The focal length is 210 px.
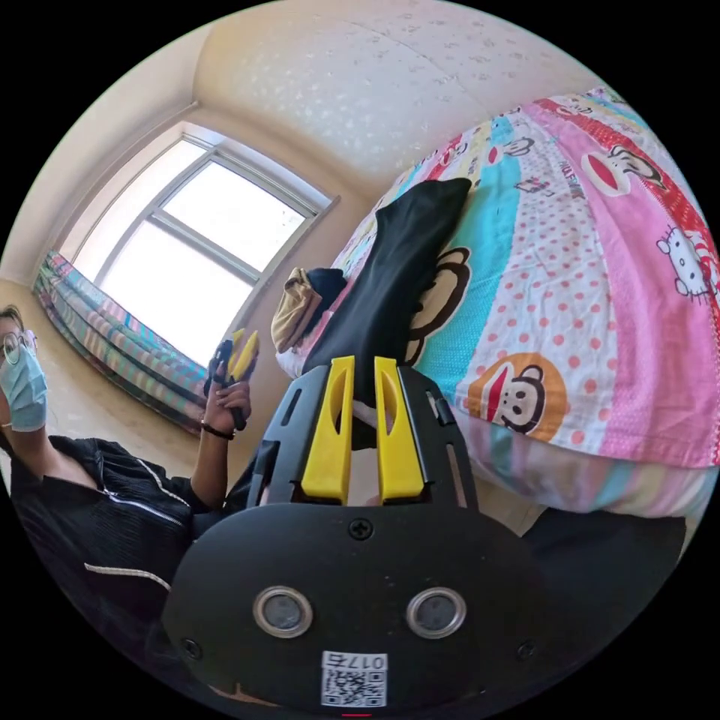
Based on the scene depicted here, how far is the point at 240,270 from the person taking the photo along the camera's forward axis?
1461mm

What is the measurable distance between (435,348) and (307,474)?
0.193 meters

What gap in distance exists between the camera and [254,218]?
1464mm

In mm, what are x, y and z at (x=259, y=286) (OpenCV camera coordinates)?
(-768, -627, 1449)

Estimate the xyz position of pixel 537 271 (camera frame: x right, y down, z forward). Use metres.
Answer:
(0.183, -0.098, 0.154)

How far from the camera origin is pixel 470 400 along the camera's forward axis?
6.18 inches

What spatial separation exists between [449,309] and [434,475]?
0.717 feet

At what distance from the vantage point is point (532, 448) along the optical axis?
110mm

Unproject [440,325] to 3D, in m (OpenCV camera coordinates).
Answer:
(0.095, -0.049, 0.231)

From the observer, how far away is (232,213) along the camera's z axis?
1352 mm

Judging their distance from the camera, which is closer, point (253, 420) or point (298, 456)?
point (298, 456)

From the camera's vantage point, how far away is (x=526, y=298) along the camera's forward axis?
152mm

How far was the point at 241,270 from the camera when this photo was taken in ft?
4.795

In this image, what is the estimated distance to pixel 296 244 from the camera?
1494 mm

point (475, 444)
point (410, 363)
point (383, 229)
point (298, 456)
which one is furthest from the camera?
point (383, 229)

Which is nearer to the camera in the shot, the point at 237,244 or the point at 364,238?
the point at 364,238

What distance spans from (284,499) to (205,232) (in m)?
2.121

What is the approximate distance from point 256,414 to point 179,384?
0.636 metres

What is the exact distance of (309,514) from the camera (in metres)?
0.047

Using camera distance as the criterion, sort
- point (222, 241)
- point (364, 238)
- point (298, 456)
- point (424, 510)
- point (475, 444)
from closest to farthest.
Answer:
point (424, 510)
point (298, 456)
point (475, 444)
point (364, 238)
point (222, 241)

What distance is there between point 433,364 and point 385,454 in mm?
162

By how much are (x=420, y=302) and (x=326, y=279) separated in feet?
1.683

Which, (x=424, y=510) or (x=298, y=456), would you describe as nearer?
(x=424, y=510)
